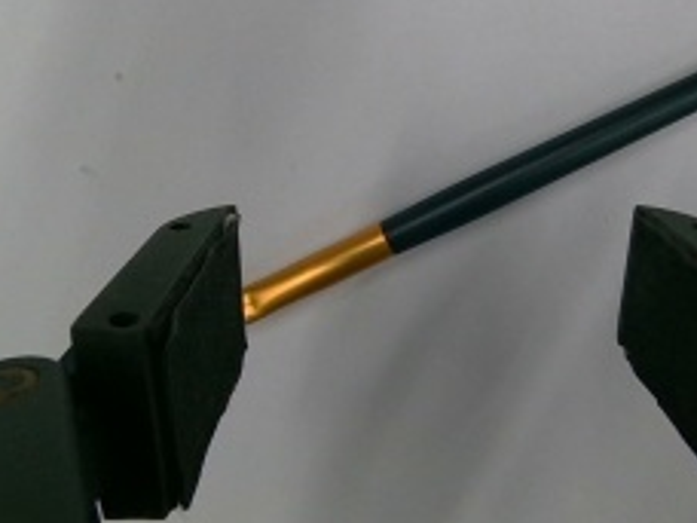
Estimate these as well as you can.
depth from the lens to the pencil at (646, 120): 0.120 m.
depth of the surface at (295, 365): 0.144 m.
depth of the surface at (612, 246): 0.130 m.
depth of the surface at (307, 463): 0.149 m.
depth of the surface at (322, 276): 0.134 m.
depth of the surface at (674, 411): 0.088 m.
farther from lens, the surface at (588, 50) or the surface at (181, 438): The surface at (588, 50).
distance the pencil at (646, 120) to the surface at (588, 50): 0.017 m.
